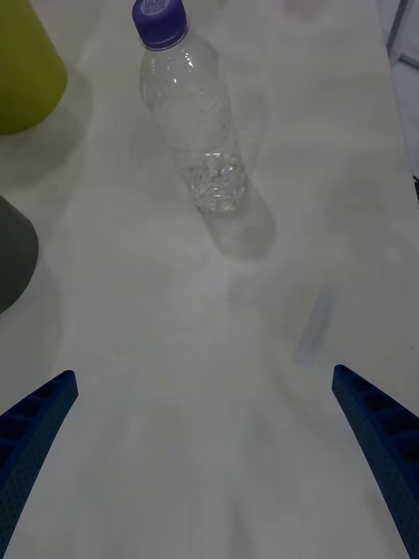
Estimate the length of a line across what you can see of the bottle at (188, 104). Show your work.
Physical size ≈ 6.1 cm
Opposite edges: (152, 114), (228, 94)
Size in the image = √((228 - 152)² + (114 - 94)²) = 79 px
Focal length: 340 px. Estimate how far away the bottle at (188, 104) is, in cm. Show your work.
Distance from the camera = focal length × physical size / size in the image = 340 × 6.1 / 79 = 26.3 cm
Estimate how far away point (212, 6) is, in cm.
47.7
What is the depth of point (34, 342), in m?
0.382
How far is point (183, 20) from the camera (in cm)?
20.3
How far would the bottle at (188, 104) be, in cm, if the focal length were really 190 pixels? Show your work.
Distance from the camera = focal length × physical size / size in the image = 190 × 6.1 / 79 = 14.7 cm
